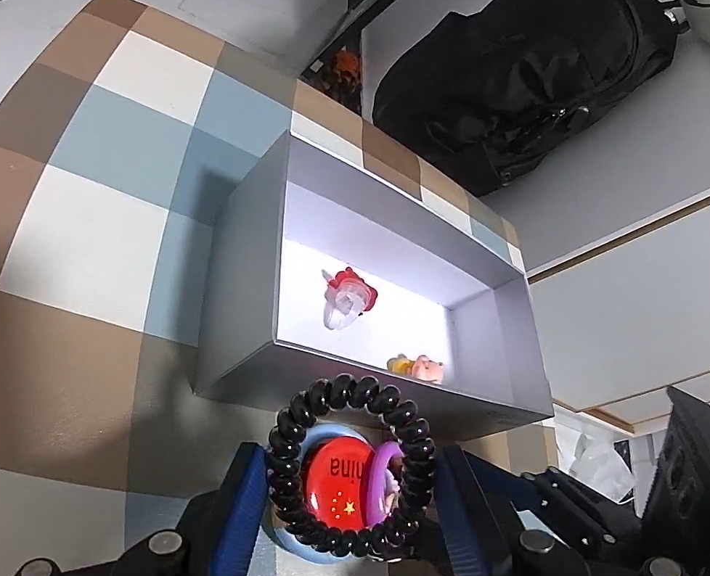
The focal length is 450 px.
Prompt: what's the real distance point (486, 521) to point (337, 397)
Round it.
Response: Around 5 cm.

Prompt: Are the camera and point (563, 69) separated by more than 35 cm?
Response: Yes.

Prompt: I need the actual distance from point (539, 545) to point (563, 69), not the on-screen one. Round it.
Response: Around 53 cm.

